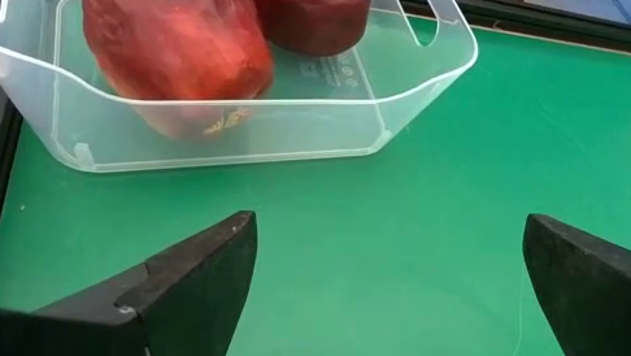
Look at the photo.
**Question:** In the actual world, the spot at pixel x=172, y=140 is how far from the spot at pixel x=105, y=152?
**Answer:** 28mm or so.

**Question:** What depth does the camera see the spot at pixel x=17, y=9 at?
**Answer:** Estimated at 192mm.

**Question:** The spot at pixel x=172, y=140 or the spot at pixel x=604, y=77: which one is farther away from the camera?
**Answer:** The spot at pixel x=604, y=77 is further away.

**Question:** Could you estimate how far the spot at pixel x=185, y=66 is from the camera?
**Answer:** Somewhere near 165mm.

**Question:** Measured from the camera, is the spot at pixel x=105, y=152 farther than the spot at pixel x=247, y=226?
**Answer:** Yes

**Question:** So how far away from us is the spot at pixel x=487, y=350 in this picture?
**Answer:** The camera is 210mm from the spot at pixel x=487, y=350.

